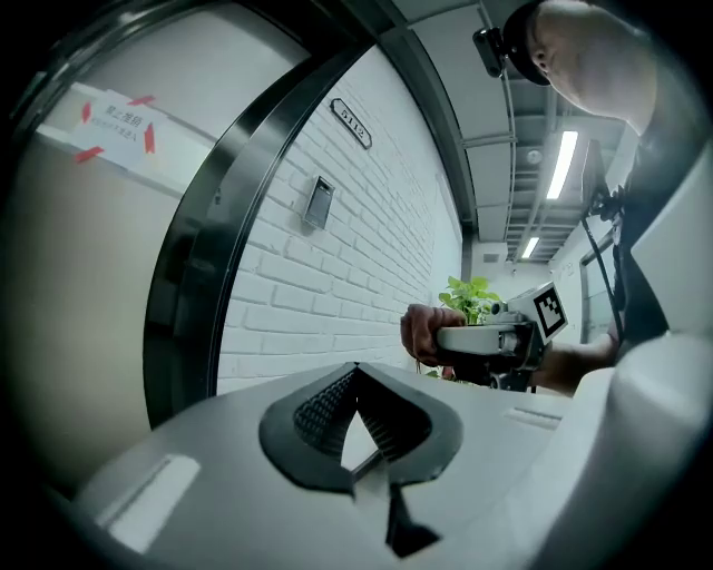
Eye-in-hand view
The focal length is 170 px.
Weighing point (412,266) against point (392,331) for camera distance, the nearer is point (392,331).
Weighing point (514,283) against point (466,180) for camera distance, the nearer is point (466,180).
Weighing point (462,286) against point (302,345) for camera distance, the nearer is point (302,345).
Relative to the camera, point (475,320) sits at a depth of 4.3 ft.
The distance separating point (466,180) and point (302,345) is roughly 11.3 ft.
